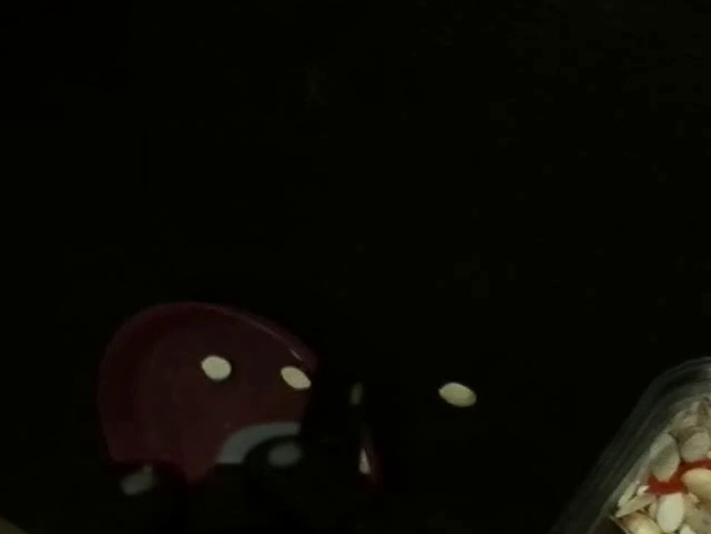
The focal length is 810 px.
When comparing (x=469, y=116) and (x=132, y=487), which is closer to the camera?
(x=132, y=487)

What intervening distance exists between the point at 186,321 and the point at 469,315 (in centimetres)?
16.8

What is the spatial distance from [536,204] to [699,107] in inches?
2.95

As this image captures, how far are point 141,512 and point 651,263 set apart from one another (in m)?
0.263

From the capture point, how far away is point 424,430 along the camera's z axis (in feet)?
1.340

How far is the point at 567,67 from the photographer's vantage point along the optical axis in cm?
31.0

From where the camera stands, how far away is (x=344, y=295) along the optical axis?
40.3 centimetres

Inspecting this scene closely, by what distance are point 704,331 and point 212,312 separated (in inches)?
9.89

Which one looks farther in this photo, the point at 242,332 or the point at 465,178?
the point at 242,332

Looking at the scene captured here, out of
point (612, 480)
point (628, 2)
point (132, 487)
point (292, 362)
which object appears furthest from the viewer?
point (292, 362)

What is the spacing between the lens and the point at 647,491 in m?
0.325

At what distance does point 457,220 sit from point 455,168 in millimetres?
23

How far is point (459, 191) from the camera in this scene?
1.153 feet

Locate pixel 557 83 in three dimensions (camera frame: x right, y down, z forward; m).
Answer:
(0.079, -0.071, 0.315)

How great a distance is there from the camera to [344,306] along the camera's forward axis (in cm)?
40.5

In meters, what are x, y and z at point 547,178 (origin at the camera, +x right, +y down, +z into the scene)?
(0.079, -0.036, 0.330)

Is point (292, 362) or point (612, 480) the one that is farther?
point (292, 362)

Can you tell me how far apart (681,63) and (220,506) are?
24.7 cm

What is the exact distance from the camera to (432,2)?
0.329 m

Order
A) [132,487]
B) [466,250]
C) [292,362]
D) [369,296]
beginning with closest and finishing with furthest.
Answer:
[132,487] → [466,250] → [369,296] → [292,362]

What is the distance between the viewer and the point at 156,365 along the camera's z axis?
1.585 ft

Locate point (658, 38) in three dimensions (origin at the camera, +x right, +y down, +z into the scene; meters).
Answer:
(0.110, -0.083, 0.290)

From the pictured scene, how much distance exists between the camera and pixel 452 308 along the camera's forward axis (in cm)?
37.4
